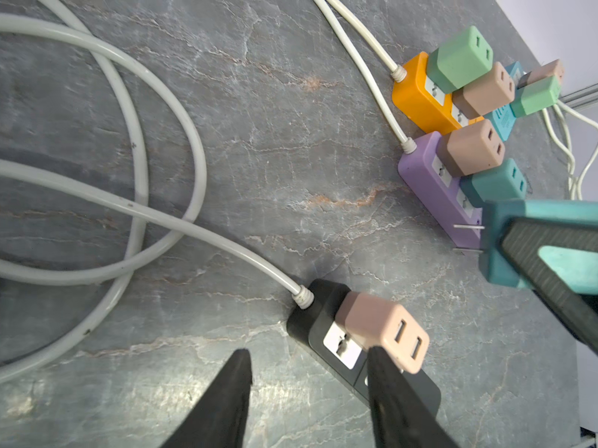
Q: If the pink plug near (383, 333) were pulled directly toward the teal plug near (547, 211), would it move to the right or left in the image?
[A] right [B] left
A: [A]
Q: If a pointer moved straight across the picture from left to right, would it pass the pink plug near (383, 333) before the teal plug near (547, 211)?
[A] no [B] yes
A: [B]
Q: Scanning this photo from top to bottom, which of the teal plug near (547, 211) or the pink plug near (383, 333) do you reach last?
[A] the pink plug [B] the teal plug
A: [A]
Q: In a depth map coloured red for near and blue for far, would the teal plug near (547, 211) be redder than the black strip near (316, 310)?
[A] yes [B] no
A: [A]
